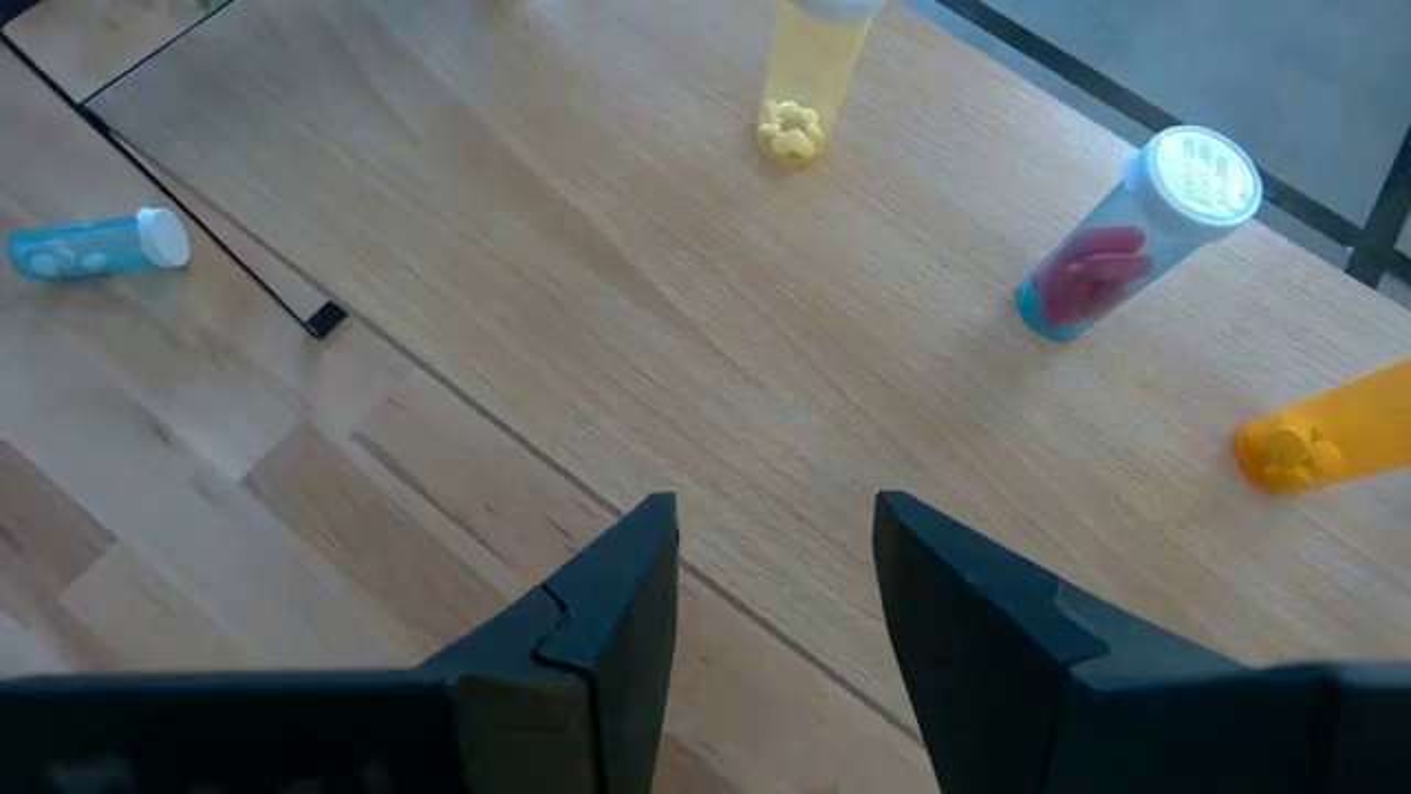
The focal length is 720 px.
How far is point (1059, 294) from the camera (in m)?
0.191
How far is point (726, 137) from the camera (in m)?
0.219
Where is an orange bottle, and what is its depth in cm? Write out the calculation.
Location: (1334, 431)
Opposite edges: (1316, 396), (1349, 480)
Apparent span = sqrt((1349 - 1316)^2 + (480 - 396)^2) = 90 px
Actual span ≈ 2.2 cm
Distance = focal length * actual span / apparent span = 720 * 2.2 / 90 = 17.6 cm
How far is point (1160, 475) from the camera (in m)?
0.193
